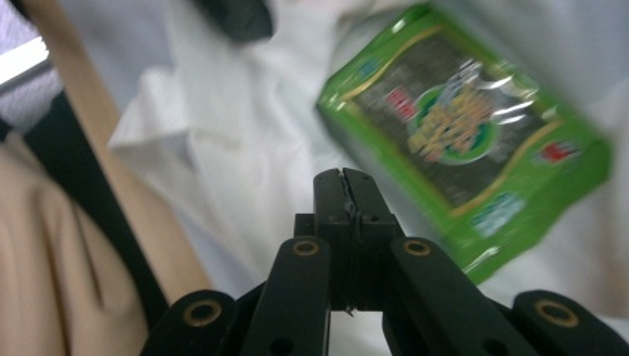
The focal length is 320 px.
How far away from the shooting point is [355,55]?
0.206 metres

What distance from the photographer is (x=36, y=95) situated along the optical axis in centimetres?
98.2

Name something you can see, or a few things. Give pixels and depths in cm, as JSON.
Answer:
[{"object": "packet", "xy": [468, 140], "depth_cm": 18.2}]

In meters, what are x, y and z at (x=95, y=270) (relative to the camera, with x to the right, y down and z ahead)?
(-0.180, 0.076, 0.264)

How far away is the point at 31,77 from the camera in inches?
39.40

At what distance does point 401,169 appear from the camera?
178 mm

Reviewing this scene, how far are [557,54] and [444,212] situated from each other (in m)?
0.106

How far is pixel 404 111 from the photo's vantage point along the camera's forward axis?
18.9 cm

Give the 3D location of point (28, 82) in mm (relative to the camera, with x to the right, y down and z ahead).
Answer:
(-886, -300, 997)

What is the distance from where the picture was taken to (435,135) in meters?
0.184

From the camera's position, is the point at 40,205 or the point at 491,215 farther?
the point at 40,205

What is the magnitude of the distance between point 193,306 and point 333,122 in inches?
5.77

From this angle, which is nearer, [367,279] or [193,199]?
[367,279]

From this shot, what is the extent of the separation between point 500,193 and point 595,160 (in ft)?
0.187

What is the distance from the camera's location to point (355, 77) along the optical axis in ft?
0.632

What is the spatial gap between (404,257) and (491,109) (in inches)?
6.13

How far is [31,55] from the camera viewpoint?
3.357 ft
